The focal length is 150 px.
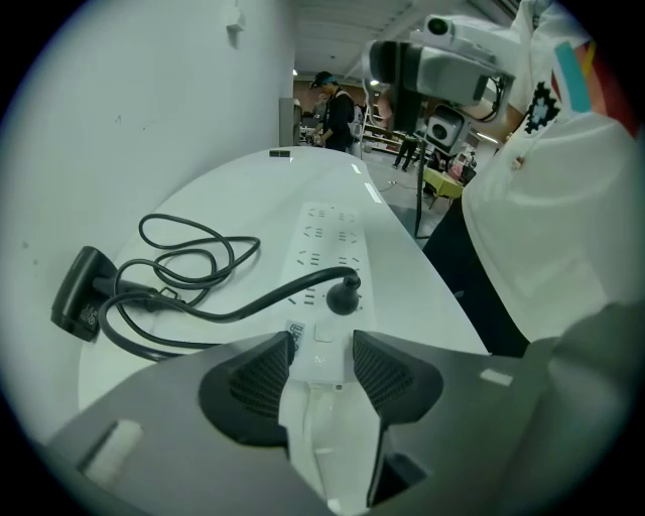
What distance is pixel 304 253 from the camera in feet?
0.590

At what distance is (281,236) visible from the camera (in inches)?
8.26

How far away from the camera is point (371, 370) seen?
0.244 feet

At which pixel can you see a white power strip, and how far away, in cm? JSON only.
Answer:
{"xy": [328, 247], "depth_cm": 19.0}

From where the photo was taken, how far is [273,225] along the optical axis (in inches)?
8.84

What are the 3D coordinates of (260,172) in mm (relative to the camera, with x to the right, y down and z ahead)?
(-165, -222, 360)

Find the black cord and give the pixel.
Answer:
(192, 257)

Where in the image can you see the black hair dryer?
(80, 295)

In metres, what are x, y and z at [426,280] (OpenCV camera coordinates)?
(0.140, 0.034, 0.179)

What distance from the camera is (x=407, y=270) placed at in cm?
18.8

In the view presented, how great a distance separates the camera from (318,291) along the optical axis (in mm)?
145

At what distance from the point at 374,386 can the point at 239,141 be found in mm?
895

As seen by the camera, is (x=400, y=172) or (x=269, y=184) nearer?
(x=269, y=184)

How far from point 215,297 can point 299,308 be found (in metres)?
0.096

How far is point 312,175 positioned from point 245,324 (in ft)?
1.176

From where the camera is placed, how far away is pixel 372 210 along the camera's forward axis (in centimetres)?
27.6

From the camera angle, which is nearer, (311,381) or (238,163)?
(311,381)

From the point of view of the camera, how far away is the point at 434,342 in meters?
0.128

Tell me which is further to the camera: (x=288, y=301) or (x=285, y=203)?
(x=285, y=203)

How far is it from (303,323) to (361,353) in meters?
0.057
